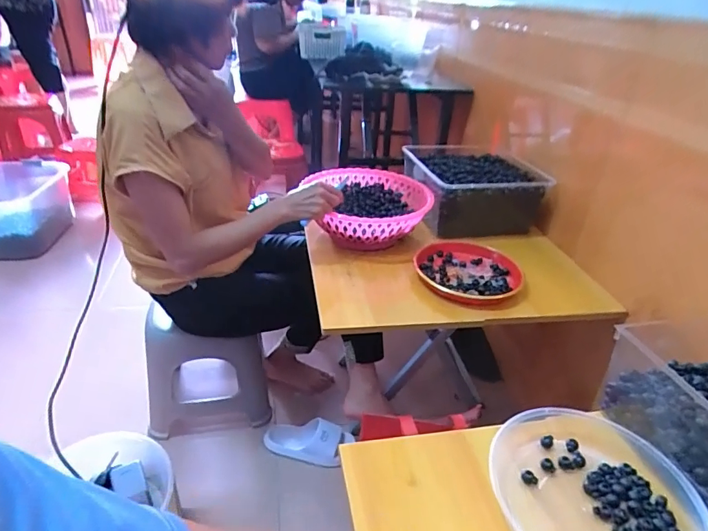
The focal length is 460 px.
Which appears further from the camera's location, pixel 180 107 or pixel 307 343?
pixel 307 343

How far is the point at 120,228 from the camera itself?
35.40 inches

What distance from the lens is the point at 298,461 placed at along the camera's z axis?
1150 mm

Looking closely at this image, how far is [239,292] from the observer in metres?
1.091

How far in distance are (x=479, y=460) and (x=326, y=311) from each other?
50.1 cm

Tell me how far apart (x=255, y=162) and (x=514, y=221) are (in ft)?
2.142

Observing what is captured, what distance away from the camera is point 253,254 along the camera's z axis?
3.561 ft

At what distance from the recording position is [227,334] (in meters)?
1.084

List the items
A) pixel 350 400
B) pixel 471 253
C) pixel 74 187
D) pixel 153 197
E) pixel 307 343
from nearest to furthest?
pixel 153 197
pixel 471 253
pixel 350 400
pixel 307 343
pixel 74 187

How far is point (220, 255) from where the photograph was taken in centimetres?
89.6

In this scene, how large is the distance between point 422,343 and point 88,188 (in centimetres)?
209.7

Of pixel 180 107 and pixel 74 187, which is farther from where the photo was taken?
pixel 74 187

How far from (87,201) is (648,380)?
2.532 meters

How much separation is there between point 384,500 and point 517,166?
95.7 cm

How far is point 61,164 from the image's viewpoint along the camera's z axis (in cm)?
212.0

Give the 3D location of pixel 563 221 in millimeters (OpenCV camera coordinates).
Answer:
(505, -105, 1116)

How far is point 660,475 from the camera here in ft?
1.849

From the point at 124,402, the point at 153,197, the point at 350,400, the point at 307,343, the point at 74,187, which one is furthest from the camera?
the point at 74,187

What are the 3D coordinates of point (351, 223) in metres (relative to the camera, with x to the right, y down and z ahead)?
(-0.005, -0.087, 0.948)

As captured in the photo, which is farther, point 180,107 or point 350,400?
point 350,400

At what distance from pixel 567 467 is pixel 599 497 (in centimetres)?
4.6

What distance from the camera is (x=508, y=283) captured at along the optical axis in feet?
3.074

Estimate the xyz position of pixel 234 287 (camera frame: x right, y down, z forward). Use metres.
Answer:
(-0.281, 0.051, 1.091)
